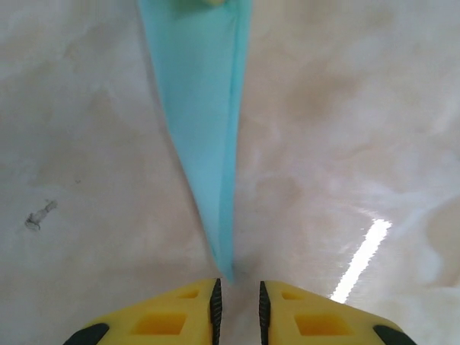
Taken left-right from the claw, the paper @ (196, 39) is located 2 cm left.
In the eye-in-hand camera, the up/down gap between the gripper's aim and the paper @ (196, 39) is 7 cm up.
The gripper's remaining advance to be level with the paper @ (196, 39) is 6 cm.
